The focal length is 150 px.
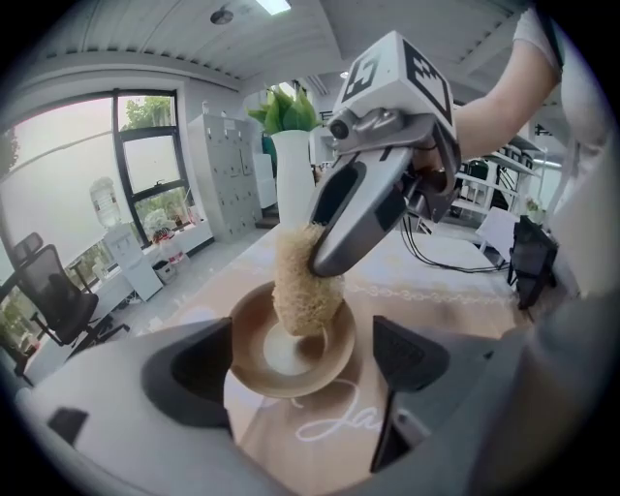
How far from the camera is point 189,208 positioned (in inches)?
71.13

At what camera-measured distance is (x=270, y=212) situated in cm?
275.7

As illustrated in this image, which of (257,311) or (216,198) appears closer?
(257,311)

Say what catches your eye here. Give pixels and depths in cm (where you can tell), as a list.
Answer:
- scrubber [305,287]
- bowl [291,364]: 11.7 cm

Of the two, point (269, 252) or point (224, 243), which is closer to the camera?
point (269, 252)

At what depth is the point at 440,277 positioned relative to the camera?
0.652 ft

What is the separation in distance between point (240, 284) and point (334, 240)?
0.20 meters

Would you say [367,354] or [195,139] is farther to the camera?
[195,139]

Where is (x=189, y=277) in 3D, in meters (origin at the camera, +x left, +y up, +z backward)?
(1.440, -0.370, -1.474)

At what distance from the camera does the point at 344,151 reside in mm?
123

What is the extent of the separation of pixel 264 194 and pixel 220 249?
4.374 feet

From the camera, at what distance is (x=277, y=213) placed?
272.3cm

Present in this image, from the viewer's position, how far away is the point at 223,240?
2119mm

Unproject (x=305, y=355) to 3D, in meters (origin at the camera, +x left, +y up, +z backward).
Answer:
(0.002, -0.106, -0.124)

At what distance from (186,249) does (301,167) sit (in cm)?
233.1

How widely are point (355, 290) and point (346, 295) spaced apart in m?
0.02

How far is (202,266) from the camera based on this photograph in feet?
5.39

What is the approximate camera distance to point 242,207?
2.19 m
